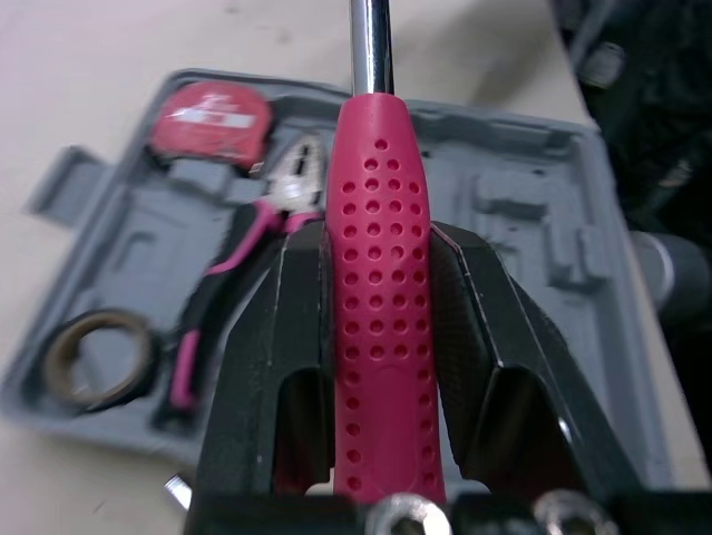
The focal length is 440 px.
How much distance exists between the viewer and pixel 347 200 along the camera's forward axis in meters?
0.09

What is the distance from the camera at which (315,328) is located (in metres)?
0.06

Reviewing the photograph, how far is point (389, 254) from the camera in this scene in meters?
0.08

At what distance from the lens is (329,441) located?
6.4 centimetres

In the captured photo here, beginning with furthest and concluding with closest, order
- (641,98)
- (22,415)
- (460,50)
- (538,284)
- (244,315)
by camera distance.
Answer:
(641,98)
(460,50)
(538,284)
(22,415)
(244,315)

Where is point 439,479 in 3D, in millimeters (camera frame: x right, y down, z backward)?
(16, 41, -84)

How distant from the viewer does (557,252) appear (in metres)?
0.21

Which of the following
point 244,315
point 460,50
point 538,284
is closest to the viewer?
point 244,315

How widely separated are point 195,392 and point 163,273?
62mm

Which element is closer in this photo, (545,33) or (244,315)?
(244,315)

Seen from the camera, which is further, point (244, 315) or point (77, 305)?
point (77, 305)

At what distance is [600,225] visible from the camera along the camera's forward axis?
0.22 m

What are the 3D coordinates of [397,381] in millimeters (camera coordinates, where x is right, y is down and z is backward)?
(8, 21, -81)

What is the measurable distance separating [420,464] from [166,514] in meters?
0.13

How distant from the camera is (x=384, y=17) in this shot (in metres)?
0.10

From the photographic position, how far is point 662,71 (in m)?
0.81

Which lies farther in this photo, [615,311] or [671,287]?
[671,287]

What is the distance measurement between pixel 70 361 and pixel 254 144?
130mm

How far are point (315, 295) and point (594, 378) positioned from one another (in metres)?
0.17

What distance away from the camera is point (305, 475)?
0.06 metres

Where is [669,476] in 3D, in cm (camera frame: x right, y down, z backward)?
(11.2, 7.5, -15.4)

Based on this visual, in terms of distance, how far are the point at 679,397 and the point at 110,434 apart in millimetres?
229
